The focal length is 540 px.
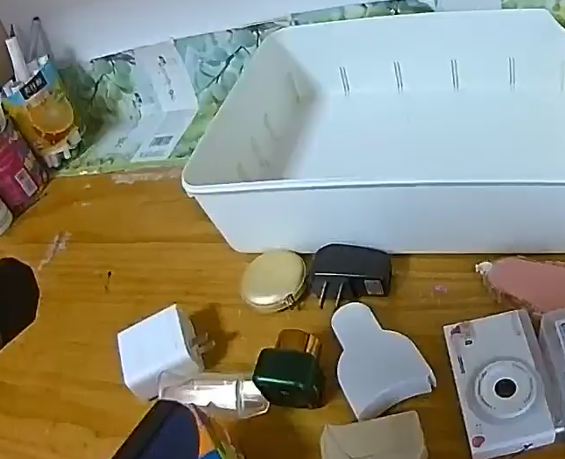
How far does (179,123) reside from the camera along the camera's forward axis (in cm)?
66.5

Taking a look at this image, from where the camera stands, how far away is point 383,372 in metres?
0.322

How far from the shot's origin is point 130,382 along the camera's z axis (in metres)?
0.375

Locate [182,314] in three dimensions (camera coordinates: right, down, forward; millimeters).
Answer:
(-79, 64, 413)

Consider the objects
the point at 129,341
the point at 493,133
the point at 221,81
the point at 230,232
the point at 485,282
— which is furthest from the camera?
the point at 221,81

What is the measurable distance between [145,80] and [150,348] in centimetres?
39.9

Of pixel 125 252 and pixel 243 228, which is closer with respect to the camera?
pixel 243 228

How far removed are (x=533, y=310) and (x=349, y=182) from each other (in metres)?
0.150

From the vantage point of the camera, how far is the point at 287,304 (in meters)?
0.403

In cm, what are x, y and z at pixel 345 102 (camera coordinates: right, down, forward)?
(6.5, -13.7, 57.4)

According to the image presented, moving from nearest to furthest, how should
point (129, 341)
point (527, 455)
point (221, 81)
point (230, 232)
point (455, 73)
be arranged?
point (527, 455), point (129, 341), point (230, 232), point (455, 73), point (221, 81)

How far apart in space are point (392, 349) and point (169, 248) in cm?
25.5

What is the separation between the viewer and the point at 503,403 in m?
0.280

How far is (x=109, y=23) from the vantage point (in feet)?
2.022

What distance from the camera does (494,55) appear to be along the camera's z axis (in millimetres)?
494

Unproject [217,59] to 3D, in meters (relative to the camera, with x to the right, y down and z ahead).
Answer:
(-0.083, -0.197, 0.613)

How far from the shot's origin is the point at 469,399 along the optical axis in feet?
0.959

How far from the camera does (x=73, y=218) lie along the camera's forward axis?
1.987ft

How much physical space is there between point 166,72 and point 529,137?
1.425 ft

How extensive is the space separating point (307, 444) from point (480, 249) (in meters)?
0.185

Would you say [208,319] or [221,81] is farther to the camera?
[221,81]

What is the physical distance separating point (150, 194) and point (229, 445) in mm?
328

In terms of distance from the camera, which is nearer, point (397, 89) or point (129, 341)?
point (129, 341)
